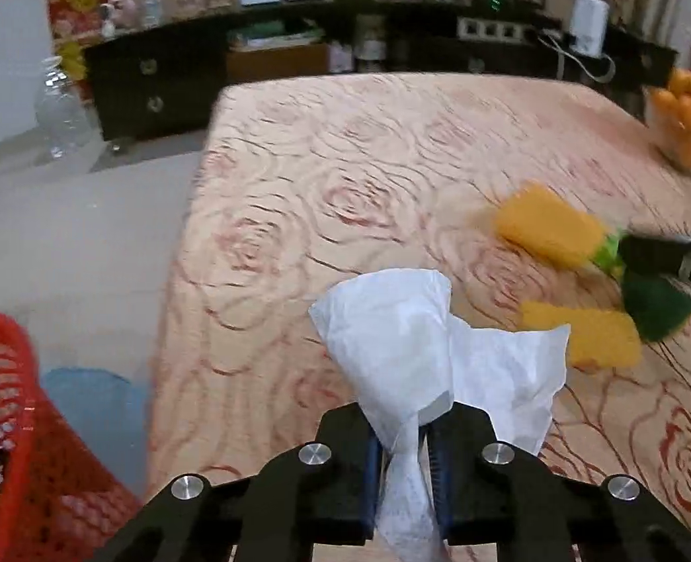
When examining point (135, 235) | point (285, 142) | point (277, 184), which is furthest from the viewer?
point (135, 235)

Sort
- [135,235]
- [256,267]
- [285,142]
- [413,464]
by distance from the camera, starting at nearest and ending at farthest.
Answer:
[413,464]
[256,267]
[285,142]
[135,235]

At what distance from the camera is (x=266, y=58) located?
1222mm

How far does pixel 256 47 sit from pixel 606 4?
4.261 feet

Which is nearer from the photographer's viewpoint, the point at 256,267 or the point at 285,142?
the point at 256,267

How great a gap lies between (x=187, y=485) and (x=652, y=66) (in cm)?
196.8

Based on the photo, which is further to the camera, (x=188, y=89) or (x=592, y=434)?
(x=188, y=89)

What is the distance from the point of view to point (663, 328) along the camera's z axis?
19.8 cm

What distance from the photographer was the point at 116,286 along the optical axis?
0.861 metres

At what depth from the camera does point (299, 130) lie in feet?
1.459

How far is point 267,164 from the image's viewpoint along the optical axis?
15.34 inches

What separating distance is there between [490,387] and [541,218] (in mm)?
205

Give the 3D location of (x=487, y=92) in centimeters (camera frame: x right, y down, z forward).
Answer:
(20.9, -28.9, 54.9)

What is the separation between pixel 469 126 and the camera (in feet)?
1.476

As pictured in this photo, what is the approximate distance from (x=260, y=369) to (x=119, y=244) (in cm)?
93.3

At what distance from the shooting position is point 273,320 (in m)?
0.250

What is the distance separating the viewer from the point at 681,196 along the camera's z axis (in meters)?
0.353

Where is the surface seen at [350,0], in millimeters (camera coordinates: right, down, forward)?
(-13, -893, 1089)

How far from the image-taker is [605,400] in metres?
0.196

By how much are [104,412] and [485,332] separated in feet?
1.151

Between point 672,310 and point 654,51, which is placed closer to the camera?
point 672,310

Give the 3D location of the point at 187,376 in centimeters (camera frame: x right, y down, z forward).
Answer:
(-9.3, 5.5, 22.2)

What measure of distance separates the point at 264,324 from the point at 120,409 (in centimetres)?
20.1
